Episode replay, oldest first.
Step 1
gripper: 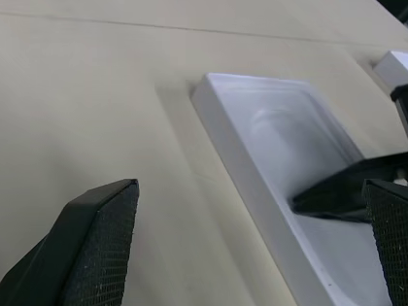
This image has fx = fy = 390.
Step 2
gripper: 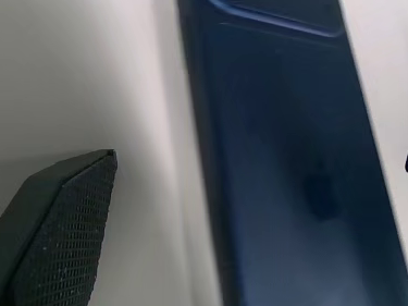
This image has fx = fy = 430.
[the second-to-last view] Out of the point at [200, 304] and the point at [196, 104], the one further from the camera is the point at [196, 104].
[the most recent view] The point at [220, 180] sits 12.0cm from the camera.
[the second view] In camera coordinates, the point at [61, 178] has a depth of 7.5cm.
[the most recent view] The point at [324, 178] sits 14.4cm from the camera.
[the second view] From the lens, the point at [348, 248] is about 14.3cm away.
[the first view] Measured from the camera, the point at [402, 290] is 8.1cm away.
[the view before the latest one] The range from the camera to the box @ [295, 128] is 26.1cm.
